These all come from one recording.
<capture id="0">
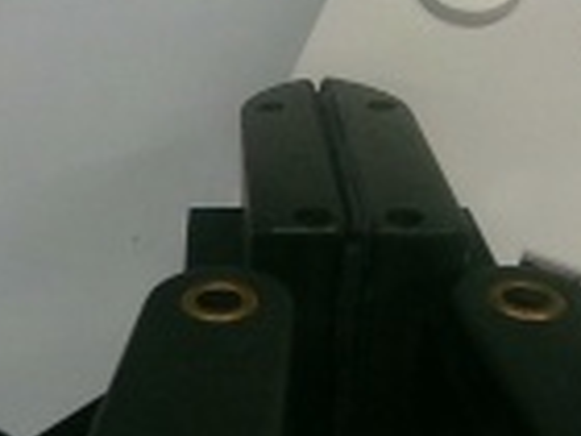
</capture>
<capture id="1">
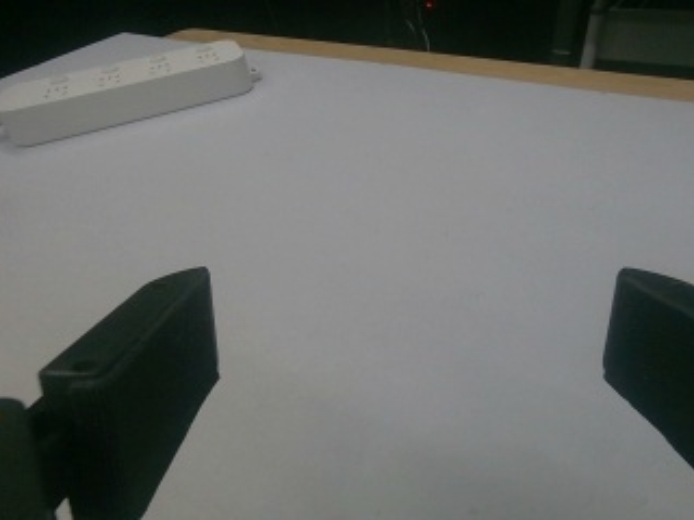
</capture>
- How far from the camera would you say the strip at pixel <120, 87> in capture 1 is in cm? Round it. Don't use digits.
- thirty-eight centimetres
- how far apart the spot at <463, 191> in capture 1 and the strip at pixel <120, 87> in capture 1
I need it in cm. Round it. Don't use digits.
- twenty-nine centimetres
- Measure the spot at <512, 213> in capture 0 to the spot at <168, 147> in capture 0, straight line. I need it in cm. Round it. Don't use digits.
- six centimetres
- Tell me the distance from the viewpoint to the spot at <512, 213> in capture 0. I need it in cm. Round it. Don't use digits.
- eleven centimetres
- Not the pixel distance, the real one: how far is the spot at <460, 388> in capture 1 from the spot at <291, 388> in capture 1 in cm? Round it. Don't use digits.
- seven centimetres
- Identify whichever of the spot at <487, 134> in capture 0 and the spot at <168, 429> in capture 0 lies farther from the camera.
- the spot at <487, 134> in capture 0
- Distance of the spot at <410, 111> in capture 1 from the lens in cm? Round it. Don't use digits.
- thirty-six centimetres
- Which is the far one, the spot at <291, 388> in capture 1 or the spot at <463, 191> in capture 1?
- the spot at <463, 191> in capture 1
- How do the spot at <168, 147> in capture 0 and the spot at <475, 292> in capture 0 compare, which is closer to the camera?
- the spot at <475, 292> in capture 0
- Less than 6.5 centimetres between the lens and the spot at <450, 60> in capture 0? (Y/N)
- N
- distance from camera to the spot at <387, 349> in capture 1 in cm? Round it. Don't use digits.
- twenty centimetres
